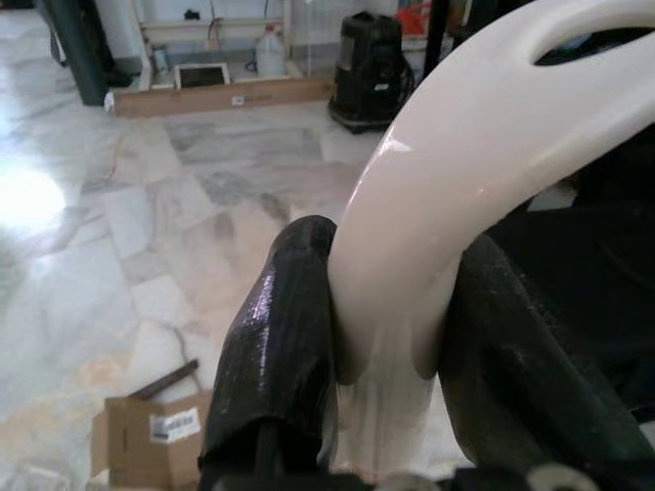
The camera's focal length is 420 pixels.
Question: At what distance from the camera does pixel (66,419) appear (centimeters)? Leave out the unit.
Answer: 79.9

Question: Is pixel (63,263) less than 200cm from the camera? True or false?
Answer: true

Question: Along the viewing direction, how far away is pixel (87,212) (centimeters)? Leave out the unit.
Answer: 128.5

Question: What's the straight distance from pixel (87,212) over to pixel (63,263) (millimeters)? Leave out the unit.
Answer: 232

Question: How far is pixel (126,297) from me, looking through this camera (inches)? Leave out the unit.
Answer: 40.4

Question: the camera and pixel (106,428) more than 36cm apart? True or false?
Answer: true

